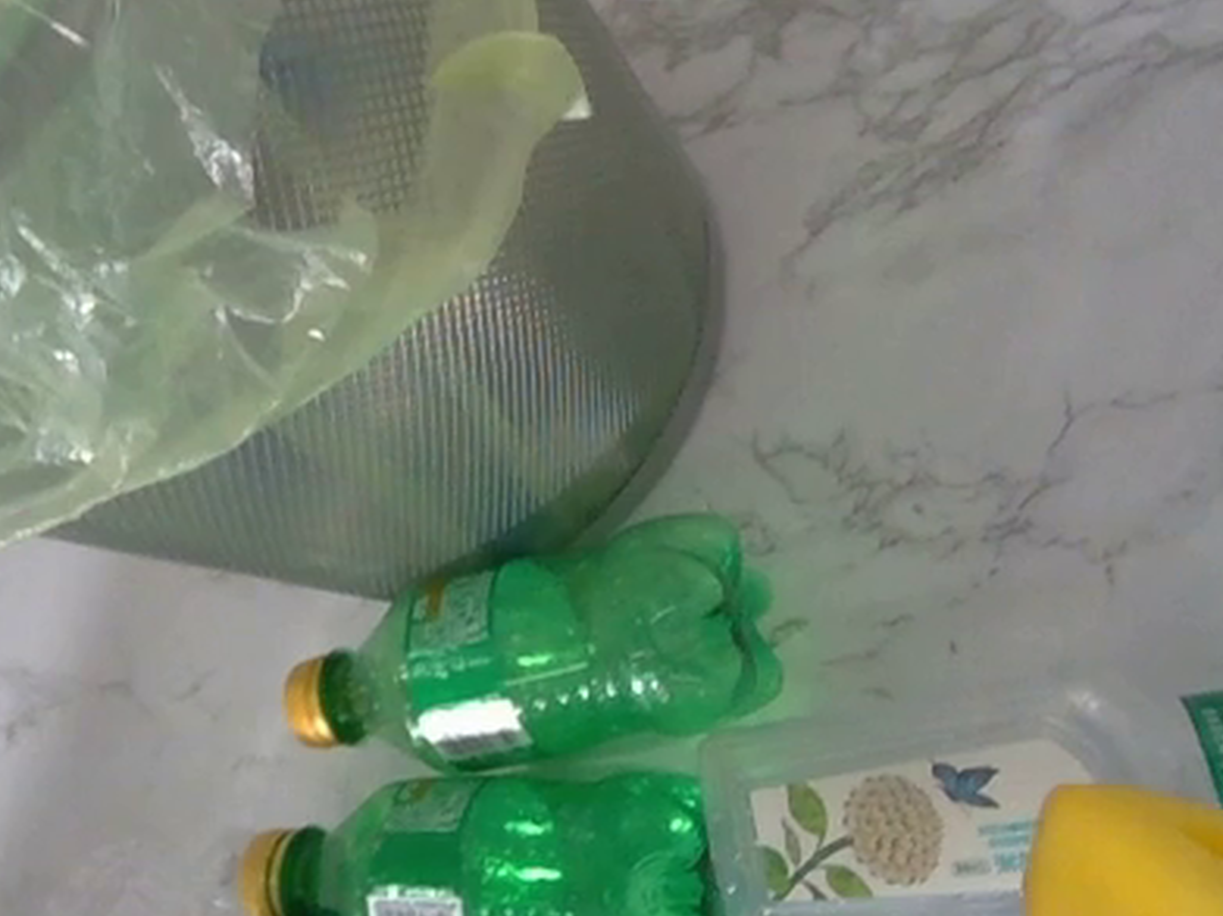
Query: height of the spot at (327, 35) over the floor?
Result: 0.242 m.
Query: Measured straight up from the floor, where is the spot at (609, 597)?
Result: 0.056 m.
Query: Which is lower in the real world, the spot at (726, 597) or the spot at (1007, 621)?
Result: The spot at (1007, 621).
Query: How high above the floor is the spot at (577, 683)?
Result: 0.052 m.
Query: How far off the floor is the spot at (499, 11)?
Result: 0.193 m.
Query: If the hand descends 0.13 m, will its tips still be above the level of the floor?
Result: Yes.
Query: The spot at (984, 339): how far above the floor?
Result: 0.000 m.
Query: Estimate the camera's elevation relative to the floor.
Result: 0.373 m.
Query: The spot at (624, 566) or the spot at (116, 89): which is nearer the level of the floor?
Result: The spot at (624, 566).
